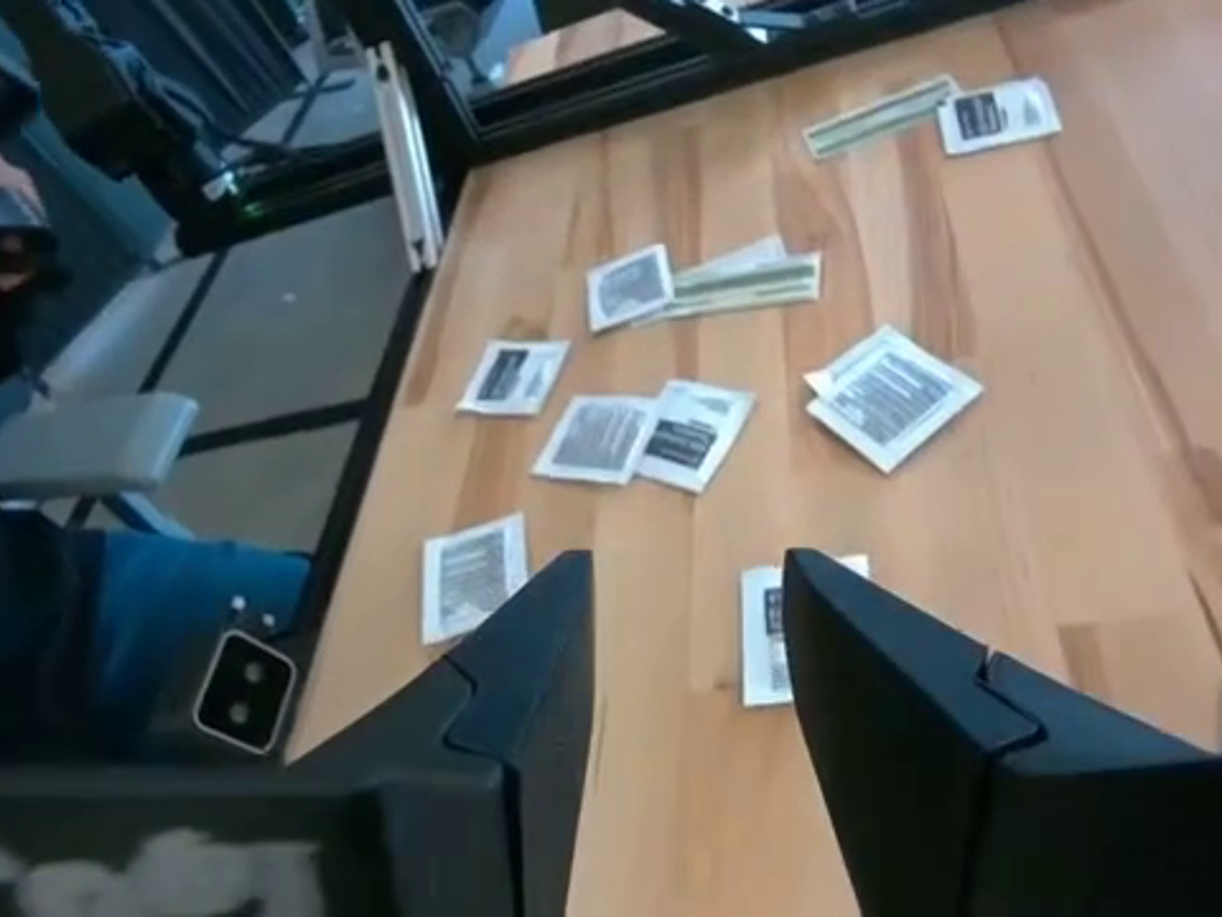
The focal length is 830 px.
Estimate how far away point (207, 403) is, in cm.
221.4
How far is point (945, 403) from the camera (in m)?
0.345
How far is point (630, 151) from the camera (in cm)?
56.2
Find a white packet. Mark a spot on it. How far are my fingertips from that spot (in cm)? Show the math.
Where the fingertips would meet: pixel (707, 593), depth ≈ 10.9 cm
White packet: pixel (474, 561), depth ≈ 38.8 cm
Forward = object depth - fingertip depth = 38.8 - 10.9 = 27.9 cm
Right of the fingertips ≈ -8.2 cm
Down from the fingertips ≈ 3.3 cm
Total distance = √(forward² + right² + down²) = √(27.9² + (-8.2)² + 3.3²) = 29.3 cm
